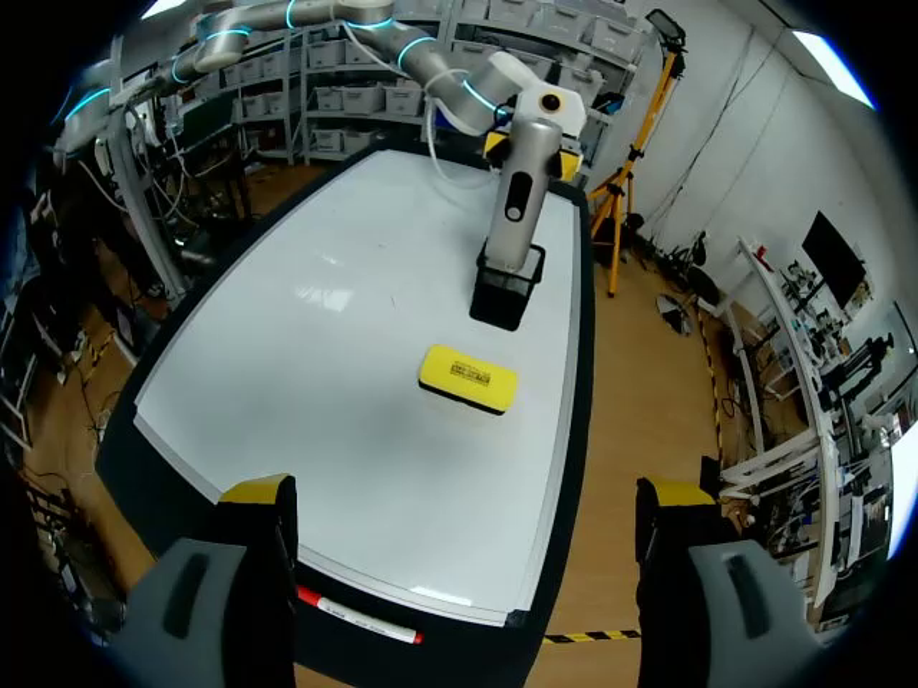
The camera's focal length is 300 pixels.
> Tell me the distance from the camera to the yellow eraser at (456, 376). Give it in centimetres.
approx. 34.1 cm
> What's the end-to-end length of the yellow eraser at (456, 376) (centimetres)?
approx. 10.9 cm
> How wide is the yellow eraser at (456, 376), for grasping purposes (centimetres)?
approx. 5.3 cm
